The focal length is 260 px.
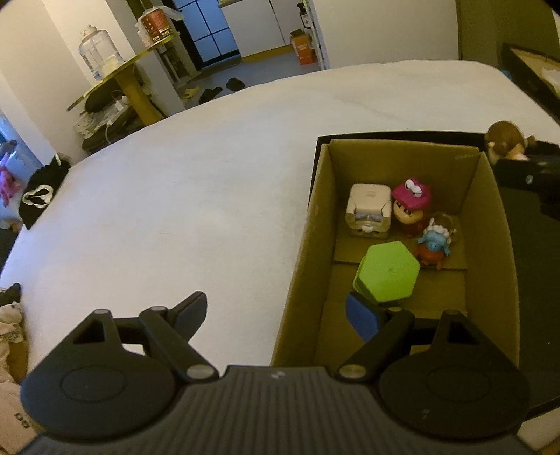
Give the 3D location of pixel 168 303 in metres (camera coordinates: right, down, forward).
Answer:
(-0.137, 0.088, 0.304)

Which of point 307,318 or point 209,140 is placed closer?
point 307,318

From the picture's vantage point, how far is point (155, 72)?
4.585 feet

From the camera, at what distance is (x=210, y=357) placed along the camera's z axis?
248 millimetres

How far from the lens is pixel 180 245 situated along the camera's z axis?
14.03 inches

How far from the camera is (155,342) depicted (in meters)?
0.07

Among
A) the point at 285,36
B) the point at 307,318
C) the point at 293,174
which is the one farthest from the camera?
the point at 285,36

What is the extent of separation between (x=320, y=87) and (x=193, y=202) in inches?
15.23

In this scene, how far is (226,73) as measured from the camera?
2248mm

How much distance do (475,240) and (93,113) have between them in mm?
1891

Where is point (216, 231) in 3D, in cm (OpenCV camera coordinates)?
(-8.1, -0.3, 35.0)

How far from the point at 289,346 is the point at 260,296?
0.12m

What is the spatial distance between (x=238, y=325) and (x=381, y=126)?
37.0 cm

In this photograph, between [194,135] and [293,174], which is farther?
[194,135]

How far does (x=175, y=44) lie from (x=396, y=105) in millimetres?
3107

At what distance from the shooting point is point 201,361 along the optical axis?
0.06 m

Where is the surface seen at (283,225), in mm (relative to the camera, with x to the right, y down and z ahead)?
(9, -10, 321)

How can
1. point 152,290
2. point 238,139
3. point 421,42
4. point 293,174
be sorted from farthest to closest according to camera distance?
1. point 421,42
2. point 238,139
3. point 293,174
4. point 152,290

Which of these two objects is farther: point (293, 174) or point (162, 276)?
point (293, 174)

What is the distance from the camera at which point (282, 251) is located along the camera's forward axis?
0.30 metres

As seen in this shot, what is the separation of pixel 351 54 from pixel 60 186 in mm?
1668

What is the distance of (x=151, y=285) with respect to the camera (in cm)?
33.0

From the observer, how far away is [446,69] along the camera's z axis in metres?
0.45
